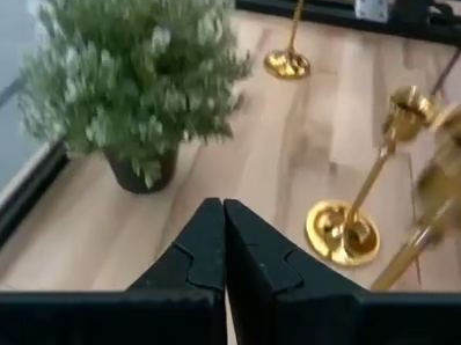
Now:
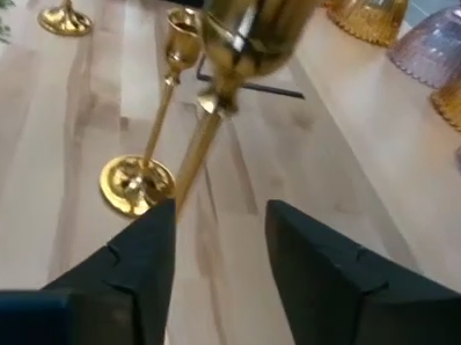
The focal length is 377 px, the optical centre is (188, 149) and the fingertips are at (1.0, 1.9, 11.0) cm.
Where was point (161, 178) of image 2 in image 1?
[365, 232]
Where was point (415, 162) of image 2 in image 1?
out of view
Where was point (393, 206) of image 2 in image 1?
out of view
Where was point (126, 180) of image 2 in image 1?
[329, 225]
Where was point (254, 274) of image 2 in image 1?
out of view
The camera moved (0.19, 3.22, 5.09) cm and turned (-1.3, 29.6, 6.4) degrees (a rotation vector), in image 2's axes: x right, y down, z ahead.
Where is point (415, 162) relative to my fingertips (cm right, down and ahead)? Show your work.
Same point in image 1: out of view, so can't triangulate
Depth ≈ 20.5 cm
Right of the camera ≈ 12.5 cm
Down from the camera ≈ 0.7 cm
Offset = (right, down, depth) − fingertips = (12.5, 0.7, 20.5) − (1.0, 1.9, 11.0) = (11.5, -1.2, 9.5) cm
Would the fingertips close on that exact spot? no
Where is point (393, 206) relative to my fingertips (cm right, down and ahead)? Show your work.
Same point in image 1: out of view, so can't triangulate
Depth ≈ 17.3 cm
Right of the camera = (x − centre x) × depth / focal length = (393 − 188) × 17.3 / 377 = 9.4 cm
Down from the camera = (y − centre y) × depth / focal length = (206 − 149) × 17.3 / 377 = 2.6 cm
Offset = (right, down, depth) − fingertips = (9.4, 2.6, 17.3) − (1.0, 1.9, 11.0) = (8.4, 0.7, 6.3) cm
Would the fingertips close on that exact spot? no
